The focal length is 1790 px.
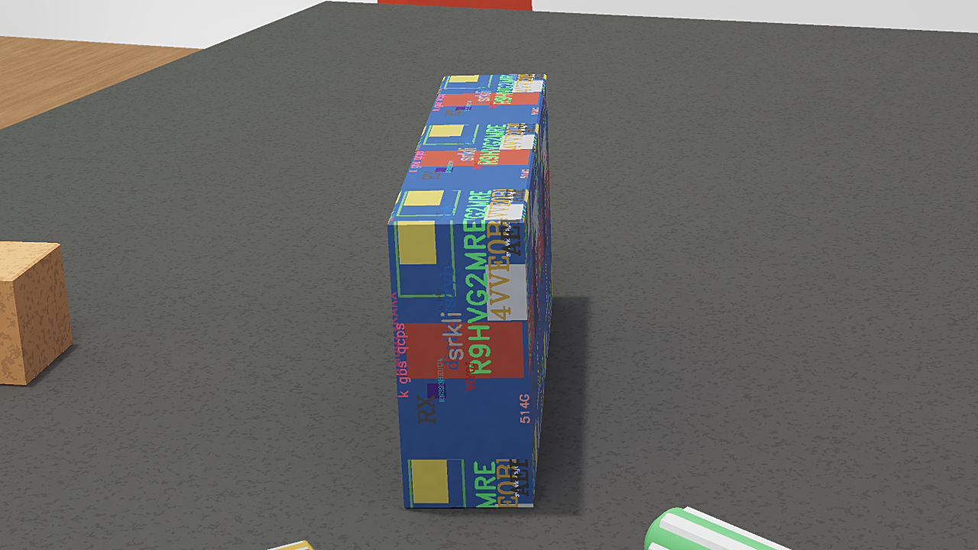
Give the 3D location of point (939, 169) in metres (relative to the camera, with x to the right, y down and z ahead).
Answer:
(0.209, -0.049, 0.832)

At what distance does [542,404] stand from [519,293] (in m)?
0.10

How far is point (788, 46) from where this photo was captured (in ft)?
3.57

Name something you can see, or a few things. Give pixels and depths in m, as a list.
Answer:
- box (474, 295): 0.503 m

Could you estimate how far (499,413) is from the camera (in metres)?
0.52

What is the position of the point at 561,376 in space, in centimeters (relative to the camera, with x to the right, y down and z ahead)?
(2.5, 3.5, 61.7)

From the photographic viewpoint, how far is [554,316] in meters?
0.67

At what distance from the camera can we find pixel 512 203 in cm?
51.0

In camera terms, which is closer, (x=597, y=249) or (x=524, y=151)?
(x=524, y=151)

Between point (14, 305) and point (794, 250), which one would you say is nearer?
point (14, 305)

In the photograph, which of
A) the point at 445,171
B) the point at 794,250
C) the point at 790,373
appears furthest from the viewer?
the point at 794,250

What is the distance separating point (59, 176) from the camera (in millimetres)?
877

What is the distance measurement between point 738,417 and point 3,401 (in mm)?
250

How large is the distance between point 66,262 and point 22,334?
0.14 meters

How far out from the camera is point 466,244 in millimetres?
498

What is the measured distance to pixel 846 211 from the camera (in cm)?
77.8

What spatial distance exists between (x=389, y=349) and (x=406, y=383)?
0.441ft

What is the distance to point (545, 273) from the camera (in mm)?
625
